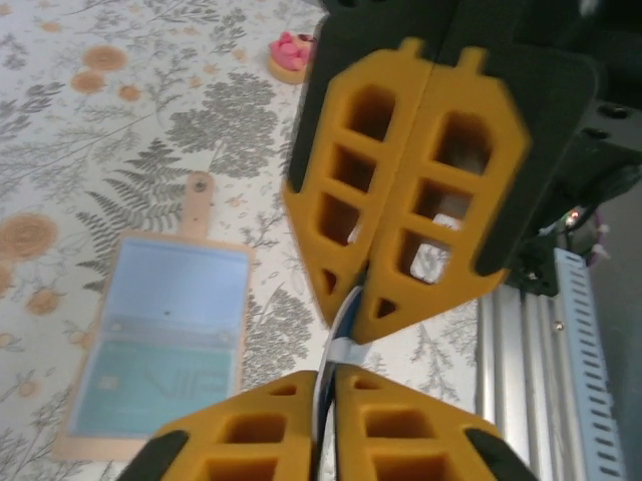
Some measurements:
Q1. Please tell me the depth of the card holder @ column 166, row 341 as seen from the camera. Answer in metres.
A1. 0.273

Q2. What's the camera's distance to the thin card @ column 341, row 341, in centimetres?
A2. 8.9

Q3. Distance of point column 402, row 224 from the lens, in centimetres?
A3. 8.0

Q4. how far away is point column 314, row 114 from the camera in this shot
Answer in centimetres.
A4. 8.4

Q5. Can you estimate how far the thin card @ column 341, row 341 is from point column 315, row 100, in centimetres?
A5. 5.3

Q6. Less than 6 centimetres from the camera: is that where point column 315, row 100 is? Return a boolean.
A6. False

